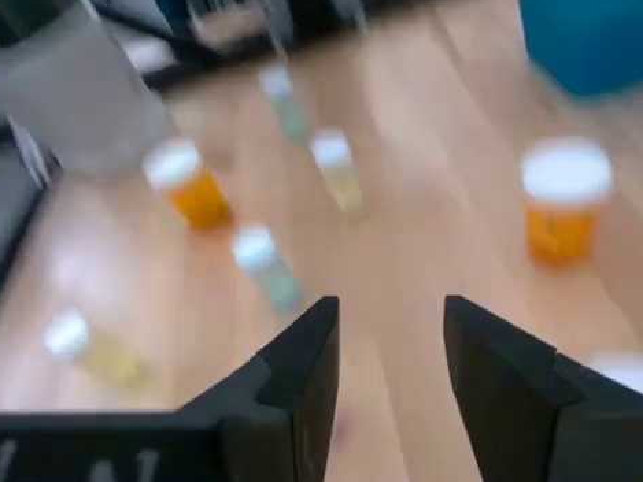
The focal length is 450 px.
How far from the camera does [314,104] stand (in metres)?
0.483

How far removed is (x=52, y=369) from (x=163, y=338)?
0.093 meters

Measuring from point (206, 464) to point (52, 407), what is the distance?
1.163 feet

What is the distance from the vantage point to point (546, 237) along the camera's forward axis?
25.4 centimetres

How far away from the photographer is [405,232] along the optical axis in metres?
0.328

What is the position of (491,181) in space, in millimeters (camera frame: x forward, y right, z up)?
(334, 132, 46)

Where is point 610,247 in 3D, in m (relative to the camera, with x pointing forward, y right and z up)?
(0.266, 0.184, -0.004)

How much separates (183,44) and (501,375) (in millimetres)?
610

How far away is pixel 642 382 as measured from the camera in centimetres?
15.6

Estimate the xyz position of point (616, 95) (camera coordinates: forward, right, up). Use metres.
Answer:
(0.349, 0.247, 0.122)

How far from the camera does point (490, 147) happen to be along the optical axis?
35.8 centimetres

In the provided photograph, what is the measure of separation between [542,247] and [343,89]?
0.301 metres

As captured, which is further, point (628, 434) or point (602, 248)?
point (602, 248)

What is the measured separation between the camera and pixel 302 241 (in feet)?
1.163

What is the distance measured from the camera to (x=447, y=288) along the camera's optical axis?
286 mm

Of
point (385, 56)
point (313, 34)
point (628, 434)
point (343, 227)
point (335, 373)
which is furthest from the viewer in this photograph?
point (313, 34)

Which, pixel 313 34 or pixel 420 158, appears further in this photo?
pixel 313 34

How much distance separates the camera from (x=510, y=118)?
37.2 centimetres

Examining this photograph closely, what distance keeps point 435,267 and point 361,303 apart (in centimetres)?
5.6

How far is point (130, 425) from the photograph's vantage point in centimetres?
3.6

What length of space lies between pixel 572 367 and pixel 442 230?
0.849 feet

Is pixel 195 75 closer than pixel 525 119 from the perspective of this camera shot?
No

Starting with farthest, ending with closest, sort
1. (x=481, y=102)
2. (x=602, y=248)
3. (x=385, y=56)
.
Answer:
(x=385, y=56), (x=481, y=102), (x=602, y=248)
